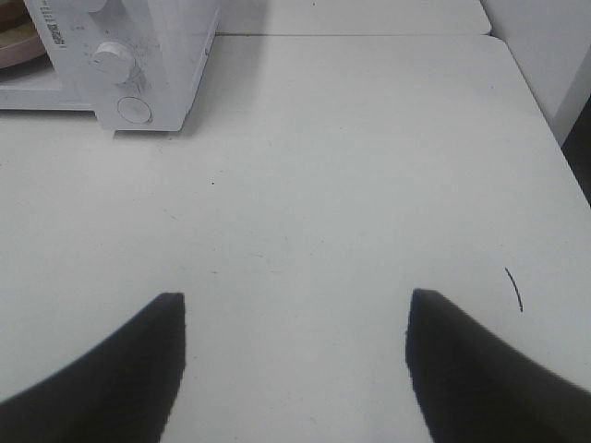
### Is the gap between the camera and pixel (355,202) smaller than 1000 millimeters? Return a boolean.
true

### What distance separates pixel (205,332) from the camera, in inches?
15.2

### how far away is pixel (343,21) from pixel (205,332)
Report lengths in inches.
21.2

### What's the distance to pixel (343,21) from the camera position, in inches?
28.4

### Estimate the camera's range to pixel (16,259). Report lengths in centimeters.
43.6

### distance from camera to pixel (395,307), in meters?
0.398

